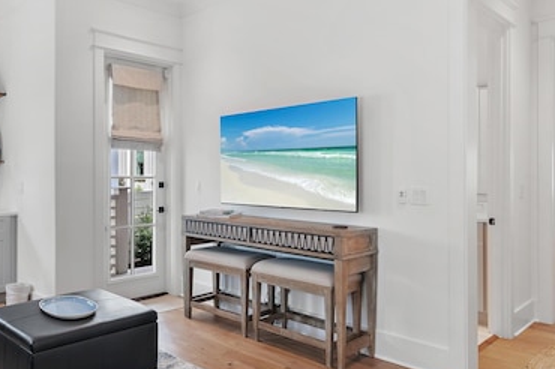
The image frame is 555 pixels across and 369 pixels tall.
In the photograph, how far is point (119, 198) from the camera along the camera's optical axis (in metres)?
4.62

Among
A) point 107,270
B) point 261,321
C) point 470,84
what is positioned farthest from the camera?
point 107,270

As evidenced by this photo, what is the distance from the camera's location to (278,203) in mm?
3931

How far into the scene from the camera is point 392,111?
337 centimetres

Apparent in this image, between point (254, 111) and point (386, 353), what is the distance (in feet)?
6.67

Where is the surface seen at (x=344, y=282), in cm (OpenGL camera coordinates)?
(40, -60, -318)

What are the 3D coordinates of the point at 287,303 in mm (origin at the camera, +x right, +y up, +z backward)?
(63, -912, -3932)

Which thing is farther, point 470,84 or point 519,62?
point 519,62

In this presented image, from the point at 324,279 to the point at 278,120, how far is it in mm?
1307

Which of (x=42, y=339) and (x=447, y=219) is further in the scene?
(x=447, y=219)

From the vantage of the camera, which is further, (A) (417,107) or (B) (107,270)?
(B) (107,270)

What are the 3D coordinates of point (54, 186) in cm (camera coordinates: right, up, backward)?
(-182, -2, -396)

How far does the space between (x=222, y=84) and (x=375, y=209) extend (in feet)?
6.13

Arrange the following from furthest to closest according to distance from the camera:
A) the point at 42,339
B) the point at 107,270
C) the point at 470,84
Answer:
the point at 107,270 → the point at 470,84 → the point at 42,339

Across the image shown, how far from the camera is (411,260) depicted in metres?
3.31

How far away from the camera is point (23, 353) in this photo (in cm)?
231

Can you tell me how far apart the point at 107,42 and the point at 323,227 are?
2528mm

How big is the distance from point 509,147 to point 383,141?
119 cm

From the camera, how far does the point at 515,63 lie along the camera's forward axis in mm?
4061

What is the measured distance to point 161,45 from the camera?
15.4ft

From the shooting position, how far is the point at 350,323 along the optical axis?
3638mm

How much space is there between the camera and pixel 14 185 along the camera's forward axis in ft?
15.0

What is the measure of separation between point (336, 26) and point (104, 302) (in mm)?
2441
